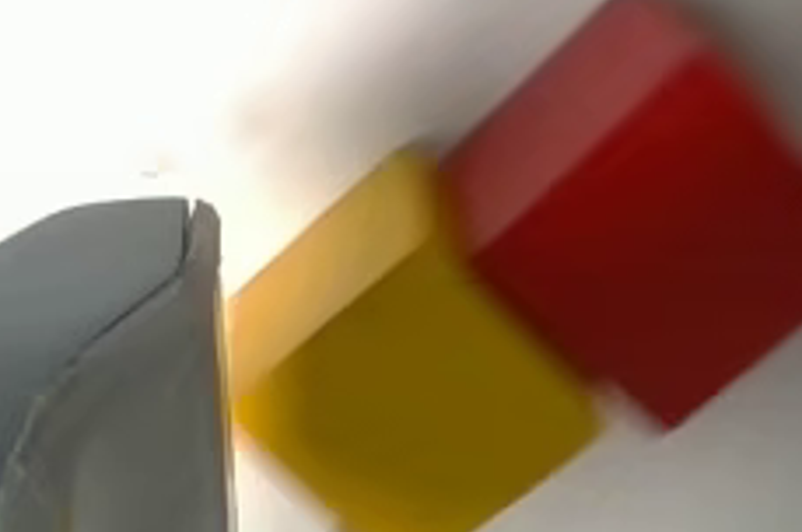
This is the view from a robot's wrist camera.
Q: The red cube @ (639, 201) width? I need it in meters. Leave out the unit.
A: 0.039
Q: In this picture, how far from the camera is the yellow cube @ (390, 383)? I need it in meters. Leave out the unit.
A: 0.188
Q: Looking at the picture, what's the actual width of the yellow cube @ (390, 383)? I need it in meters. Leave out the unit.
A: 0.038
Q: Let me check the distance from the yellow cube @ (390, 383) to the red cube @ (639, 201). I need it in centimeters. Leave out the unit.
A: 4.0
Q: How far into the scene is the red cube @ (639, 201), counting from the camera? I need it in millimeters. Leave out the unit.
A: 176
